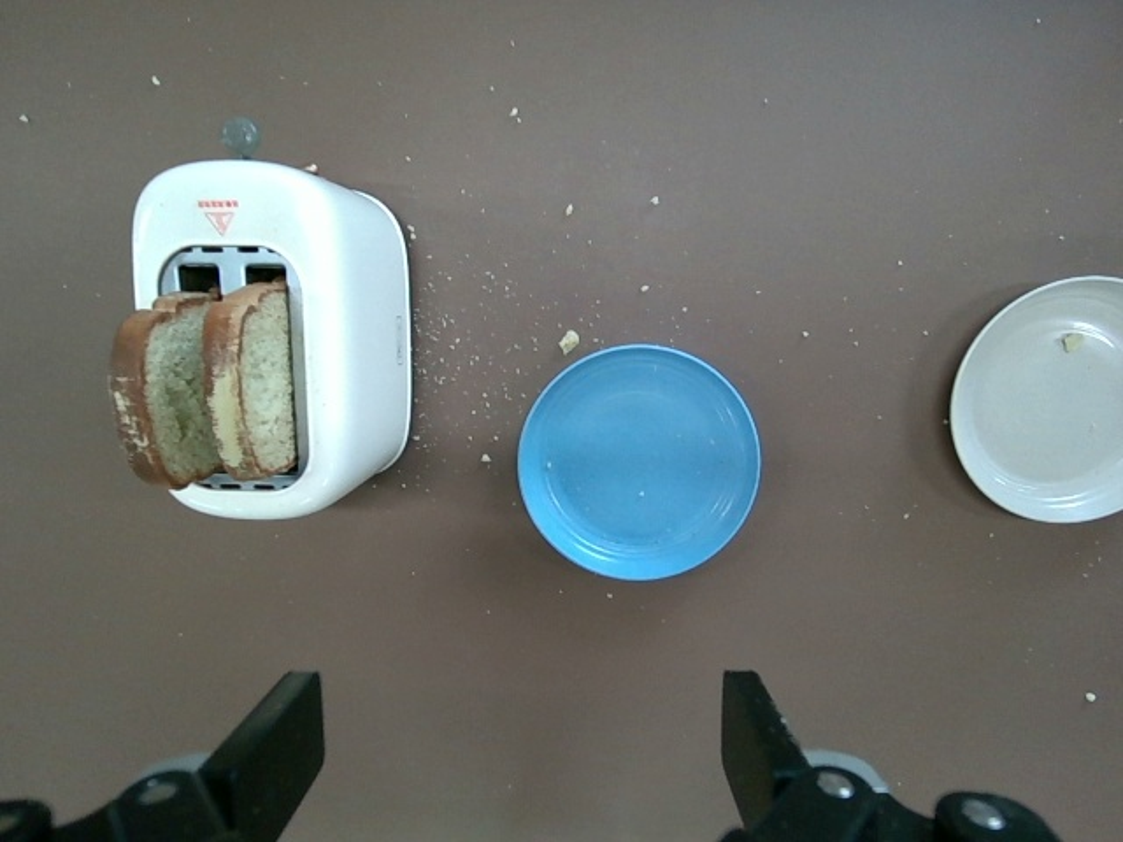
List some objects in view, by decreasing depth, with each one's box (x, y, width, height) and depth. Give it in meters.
- blue plate: [518, 346, 244, 235]; 0.573 m
- white plate: [949, 275, 174, 248]; 0.552 m
- white toaster: [133, 160, 279, 359]; 0.397 m
- bread slice: [109, 293, 110, 195]; 0.358 m
- bread slice: [204, 277, 93, 204]; 0.354 m

